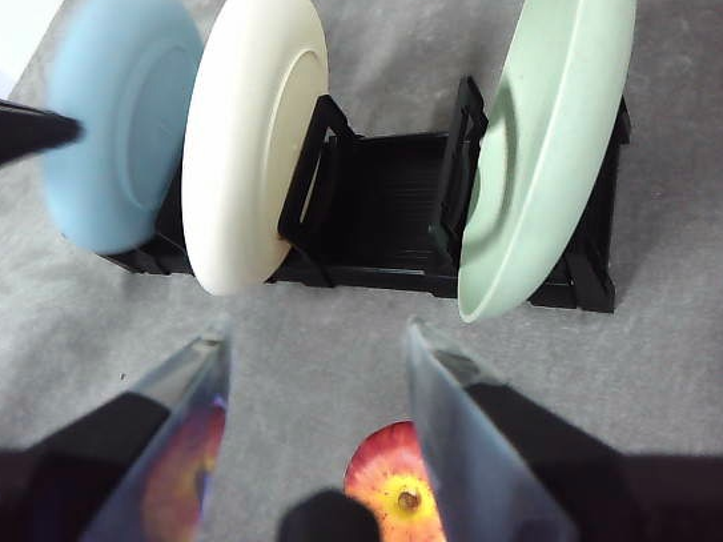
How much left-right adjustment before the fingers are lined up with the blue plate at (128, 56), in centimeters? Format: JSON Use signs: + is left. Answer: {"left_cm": 11.7}
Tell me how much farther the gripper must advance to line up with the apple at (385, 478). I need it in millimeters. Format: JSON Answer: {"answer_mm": 98}
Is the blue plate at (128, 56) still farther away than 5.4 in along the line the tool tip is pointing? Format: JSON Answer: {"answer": true}
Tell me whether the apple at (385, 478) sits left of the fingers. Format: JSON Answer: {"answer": false}
